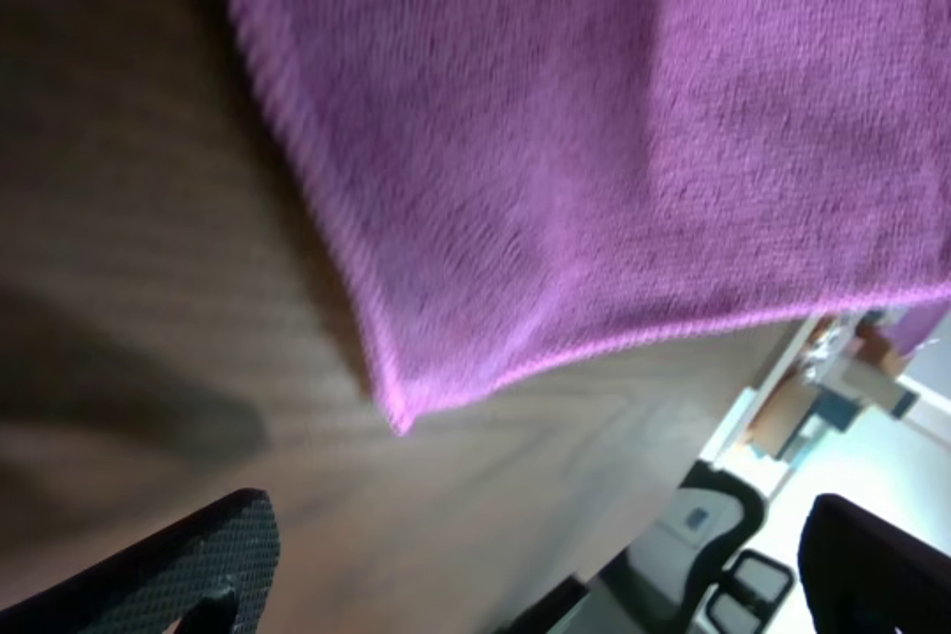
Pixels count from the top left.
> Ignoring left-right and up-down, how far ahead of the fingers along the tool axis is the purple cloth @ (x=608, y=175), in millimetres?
Approximately 61 millimetres.
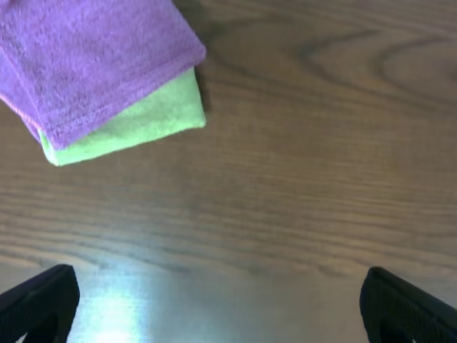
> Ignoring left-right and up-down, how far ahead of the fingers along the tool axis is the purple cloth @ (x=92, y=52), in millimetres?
Approximately 192 millimetres.
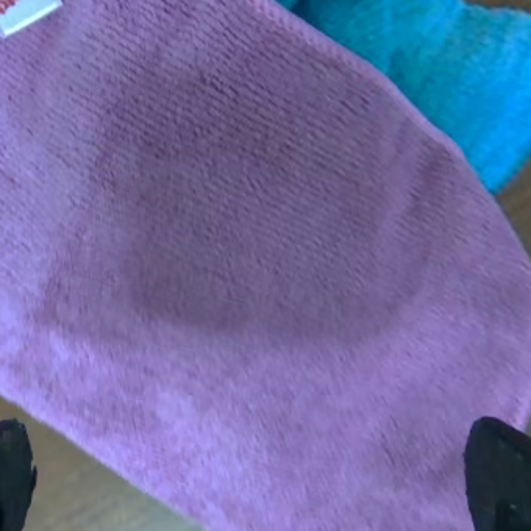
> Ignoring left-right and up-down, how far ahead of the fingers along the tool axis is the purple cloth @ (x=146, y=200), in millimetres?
Approximately 64 millimetres.
